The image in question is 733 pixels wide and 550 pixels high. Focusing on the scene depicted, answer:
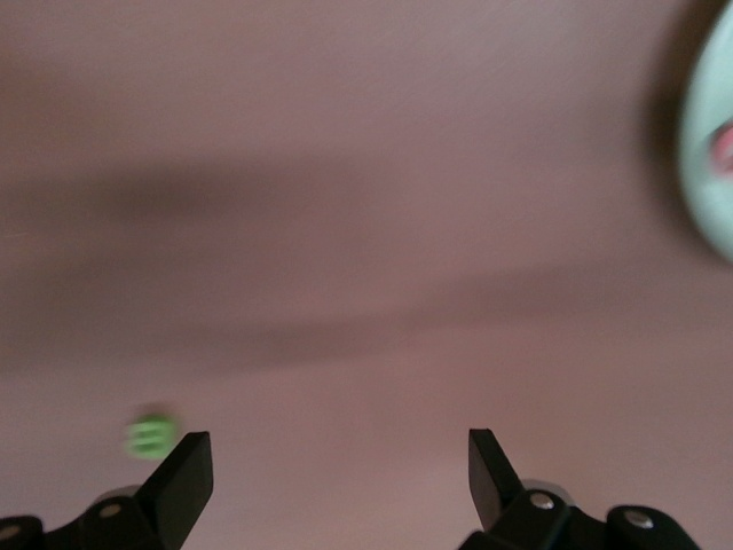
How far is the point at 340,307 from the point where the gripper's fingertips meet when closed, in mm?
119

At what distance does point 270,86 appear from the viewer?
0.745ft

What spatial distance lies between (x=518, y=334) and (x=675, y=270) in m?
0.104

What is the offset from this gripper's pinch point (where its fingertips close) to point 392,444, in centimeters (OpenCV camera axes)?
(2.7, 6.0, 15.3)

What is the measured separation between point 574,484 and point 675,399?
3.84 inches

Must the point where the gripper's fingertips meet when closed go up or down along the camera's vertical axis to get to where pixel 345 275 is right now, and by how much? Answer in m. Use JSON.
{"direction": "up", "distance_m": 0.060}

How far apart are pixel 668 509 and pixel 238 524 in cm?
34.2

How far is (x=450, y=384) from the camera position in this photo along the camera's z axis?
0.983 ft

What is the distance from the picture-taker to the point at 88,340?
276 mm

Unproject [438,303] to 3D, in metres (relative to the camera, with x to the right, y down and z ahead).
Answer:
(0.043, 0.016, 0.277)

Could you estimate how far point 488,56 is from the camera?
22.6 centimetres

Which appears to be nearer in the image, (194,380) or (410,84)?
(410,84)

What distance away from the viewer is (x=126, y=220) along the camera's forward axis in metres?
0.249

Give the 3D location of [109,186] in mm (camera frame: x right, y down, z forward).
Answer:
(-143, -50, 242)

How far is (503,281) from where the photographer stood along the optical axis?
10.77 inches

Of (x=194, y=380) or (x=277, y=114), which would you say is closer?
(x=277, y=114)

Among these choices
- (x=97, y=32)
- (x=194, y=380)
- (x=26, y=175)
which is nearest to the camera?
(x=97, y=32)

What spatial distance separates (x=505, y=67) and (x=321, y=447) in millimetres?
267

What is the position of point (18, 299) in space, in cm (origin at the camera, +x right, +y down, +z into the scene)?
(-21.1, 1.4, 26.4)

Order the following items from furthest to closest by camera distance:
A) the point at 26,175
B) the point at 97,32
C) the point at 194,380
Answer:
the point at 194,380, the point at 26,175, the point at 97,32

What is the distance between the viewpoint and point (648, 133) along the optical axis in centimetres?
24.4

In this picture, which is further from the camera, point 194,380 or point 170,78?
point 194,380

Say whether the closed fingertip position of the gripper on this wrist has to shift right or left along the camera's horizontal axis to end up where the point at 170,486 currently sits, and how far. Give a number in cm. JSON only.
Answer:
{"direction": "left", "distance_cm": 4.2}

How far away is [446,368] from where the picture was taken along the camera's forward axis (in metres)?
0.295

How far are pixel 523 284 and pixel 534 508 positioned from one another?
0.623 ft

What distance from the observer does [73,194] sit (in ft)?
0.796

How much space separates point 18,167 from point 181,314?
0.379 feet
